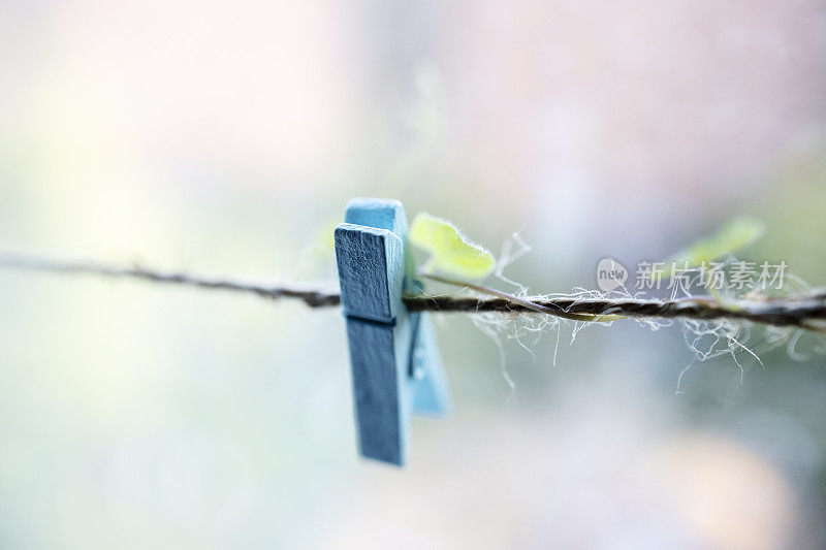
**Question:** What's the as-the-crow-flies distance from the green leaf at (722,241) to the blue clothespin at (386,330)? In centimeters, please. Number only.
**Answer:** 4.4

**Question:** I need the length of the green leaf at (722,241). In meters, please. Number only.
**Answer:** 0.014

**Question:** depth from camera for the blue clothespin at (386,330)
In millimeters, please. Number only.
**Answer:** 81

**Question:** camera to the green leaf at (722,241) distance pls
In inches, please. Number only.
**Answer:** 2.9

